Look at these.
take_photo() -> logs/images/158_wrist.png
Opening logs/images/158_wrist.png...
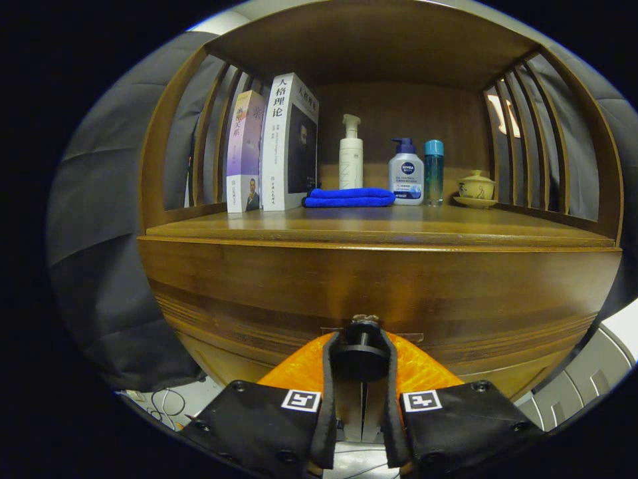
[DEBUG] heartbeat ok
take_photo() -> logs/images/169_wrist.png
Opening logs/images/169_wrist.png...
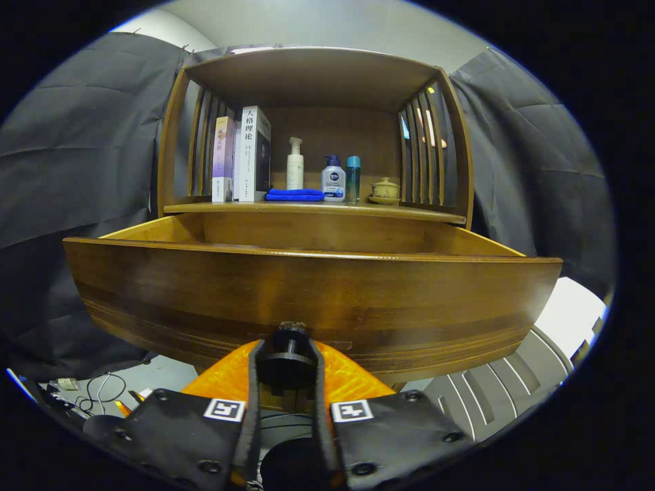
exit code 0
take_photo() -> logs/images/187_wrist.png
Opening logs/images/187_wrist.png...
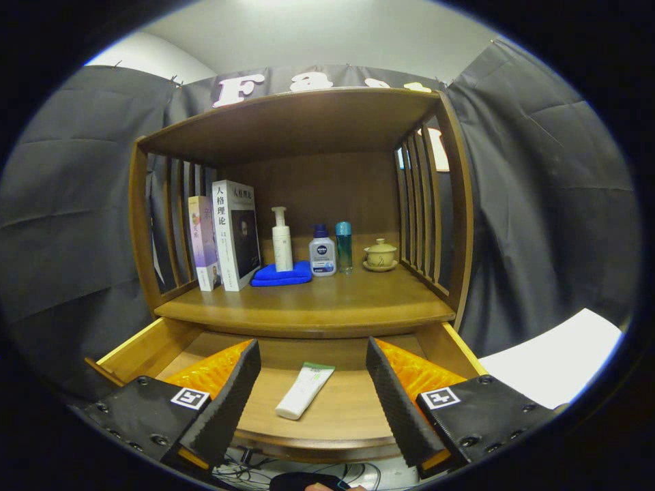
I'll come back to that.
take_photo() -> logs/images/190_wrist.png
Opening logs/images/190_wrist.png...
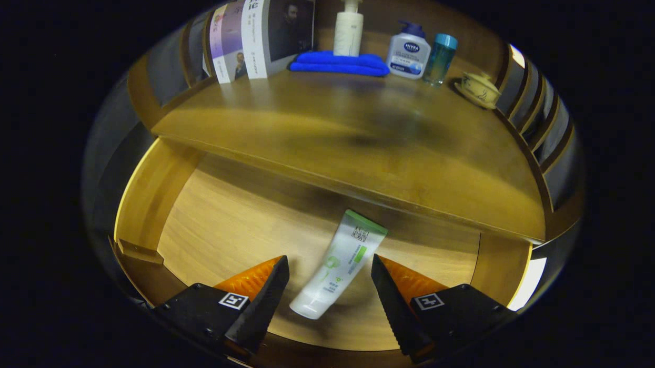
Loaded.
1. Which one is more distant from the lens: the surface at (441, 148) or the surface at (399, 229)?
The surface at (399, 229).
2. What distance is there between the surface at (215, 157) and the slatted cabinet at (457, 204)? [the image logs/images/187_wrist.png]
About 22.4 inches.
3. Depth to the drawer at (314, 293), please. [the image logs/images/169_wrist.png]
About 5.7 inches.
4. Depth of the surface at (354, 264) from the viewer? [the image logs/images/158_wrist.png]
About 5.4 inches.
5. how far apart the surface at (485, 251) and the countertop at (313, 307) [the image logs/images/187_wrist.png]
About 36.8 inches.
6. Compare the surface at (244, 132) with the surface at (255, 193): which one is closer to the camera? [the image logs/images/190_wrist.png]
The surface at (244, 132).
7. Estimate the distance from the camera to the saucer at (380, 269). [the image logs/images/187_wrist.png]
About 21.1 inches.
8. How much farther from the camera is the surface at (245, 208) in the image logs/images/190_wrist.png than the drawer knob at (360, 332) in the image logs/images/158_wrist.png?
2.9 inches.
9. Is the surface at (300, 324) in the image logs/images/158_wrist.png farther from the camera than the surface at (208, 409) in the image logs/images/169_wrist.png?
Yes.
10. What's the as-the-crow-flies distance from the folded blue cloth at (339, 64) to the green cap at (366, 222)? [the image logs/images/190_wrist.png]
About 9.5 inches.
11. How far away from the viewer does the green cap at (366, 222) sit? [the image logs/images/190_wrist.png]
About 7.4 inches.
